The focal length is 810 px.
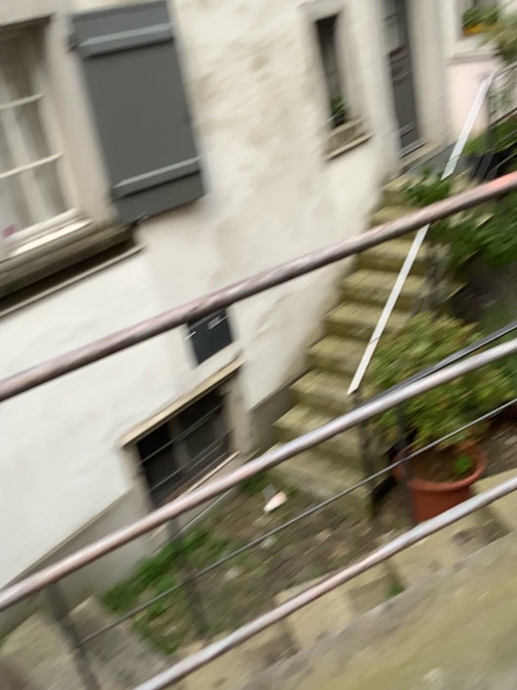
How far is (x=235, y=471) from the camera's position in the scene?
4.69ft

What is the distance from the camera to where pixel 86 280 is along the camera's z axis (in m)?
4.81

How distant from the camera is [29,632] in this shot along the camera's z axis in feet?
15.1

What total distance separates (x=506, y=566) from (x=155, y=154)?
374cm

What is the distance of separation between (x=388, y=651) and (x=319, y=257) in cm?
91

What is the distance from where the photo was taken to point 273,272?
1.44 meters

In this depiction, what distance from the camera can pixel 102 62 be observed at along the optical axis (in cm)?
458

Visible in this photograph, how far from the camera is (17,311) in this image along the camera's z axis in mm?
4544

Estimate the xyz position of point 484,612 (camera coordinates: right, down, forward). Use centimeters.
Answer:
(50, 59, 178)

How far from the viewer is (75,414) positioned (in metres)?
4.91

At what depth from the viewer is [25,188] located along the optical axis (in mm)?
4765

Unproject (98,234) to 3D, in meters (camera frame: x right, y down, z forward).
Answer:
(-0.93, -0.64, 4.75)

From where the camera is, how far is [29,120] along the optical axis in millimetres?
4689

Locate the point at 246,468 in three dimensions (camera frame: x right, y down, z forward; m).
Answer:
(-0.02, 0.21, 1.42)
